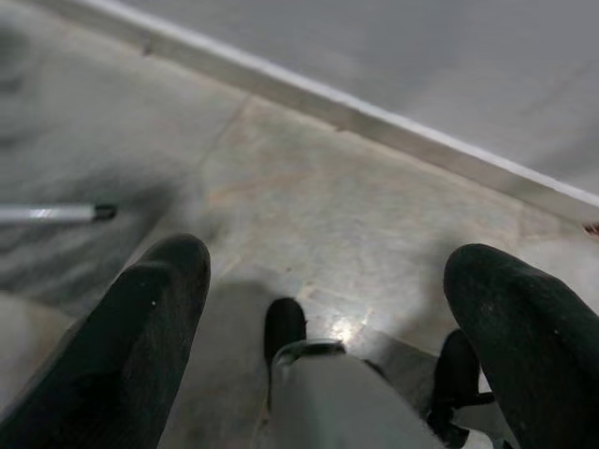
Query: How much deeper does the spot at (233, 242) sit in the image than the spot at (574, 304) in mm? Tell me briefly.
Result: About 589 millimetres.
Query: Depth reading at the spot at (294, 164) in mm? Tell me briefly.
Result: Looks like 674 millimetres.
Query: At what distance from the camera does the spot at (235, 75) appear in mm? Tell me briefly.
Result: That's 658 millimetres.
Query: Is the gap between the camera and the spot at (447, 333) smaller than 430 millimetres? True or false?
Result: false
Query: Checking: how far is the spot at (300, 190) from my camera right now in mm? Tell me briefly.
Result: Approximately 669 millimetres.
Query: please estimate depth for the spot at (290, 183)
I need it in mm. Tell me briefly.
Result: It's 670 millimetres away.
